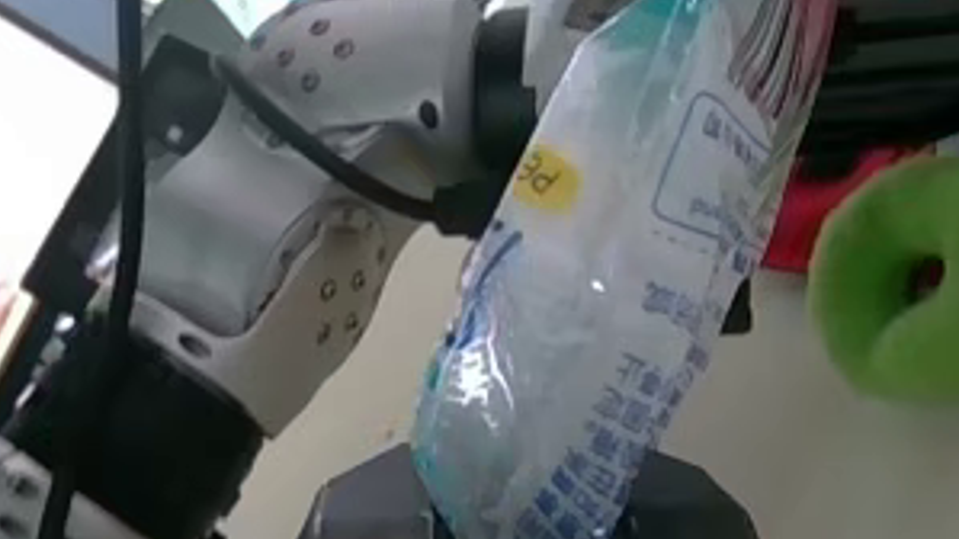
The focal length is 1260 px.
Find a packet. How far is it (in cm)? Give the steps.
Position in the image: (649, 255)
Endpoints: (538, 126), (775, 224)
Apparent size = √((775 - 538)² + (224 - 126)²) = 256 px
Actual size ≈ 1.6 cm
Distance from the camera = focal length × actual size / apparent size = 1260 × 1.6 / 256 = 7.9 cm
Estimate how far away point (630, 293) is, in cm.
7.3
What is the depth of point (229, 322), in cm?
32.9
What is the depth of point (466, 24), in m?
0.328
